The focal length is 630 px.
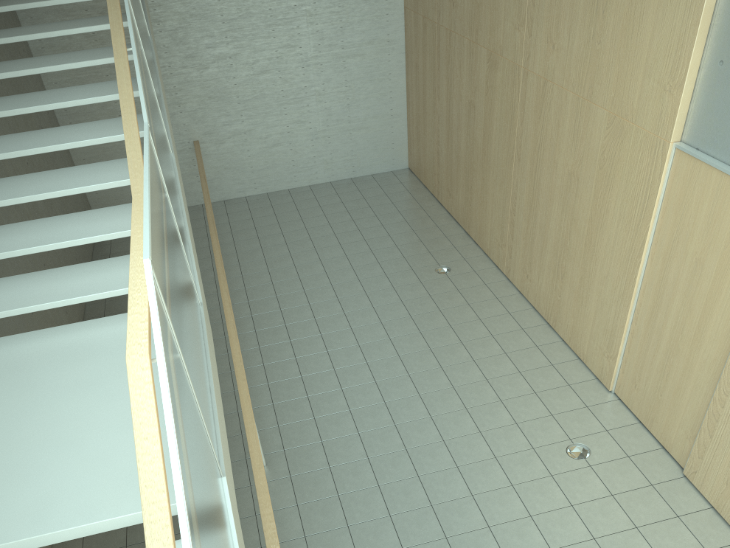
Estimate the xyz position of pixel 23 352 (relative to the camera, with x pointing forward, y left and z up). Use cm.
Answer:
(373, 202, -45)

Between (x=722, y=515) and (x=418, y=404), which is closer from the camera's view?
(x=722, y=515)

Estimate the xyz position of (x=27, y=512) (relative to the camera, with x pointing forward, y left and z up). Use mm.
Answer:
(2572, 1482, -1007)

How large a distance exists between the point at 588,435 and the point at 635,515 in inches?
34.4

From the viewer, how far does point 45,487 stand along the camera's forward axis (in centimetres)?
270

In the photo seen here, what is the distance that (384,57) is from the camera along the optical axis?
9763 mm

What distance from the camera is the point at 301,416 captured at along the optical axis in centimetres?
543

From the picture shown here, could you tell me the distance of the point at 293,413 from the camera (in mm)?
5475

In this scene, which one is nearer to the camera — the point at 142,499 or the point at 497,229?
the point at 142,499

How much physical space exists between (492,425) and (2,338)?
11.9 ft

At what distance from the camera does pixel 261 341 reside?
258 inches

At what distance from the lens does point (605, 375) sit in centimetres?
543

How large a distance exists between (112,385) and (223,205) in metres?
6.67

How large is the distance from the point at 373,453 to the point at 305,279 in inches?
123

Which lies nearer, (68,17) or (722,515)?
(722,515)

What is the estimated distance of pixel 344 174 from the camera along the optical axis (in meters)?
10.3

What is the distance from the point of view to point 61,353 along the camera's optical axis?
3.68m

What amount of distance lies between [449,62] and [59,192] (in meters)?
5.02

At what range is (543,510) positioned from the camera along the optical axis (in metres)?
4.27

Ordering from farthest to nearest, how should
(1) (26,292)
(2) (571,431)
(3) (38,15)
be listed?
1. (3) (38,15)
2. (2) (571,431)
3. (1) (26,292)

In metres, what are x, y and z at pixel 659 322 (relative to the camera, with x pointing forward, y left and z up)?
(4.71, -2.17, -0.35)

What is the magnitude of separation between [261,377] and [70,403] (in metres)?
2.82

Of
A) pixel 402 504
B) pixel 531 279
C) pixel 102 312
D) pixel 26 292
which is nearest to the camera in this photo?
pixel 26 292
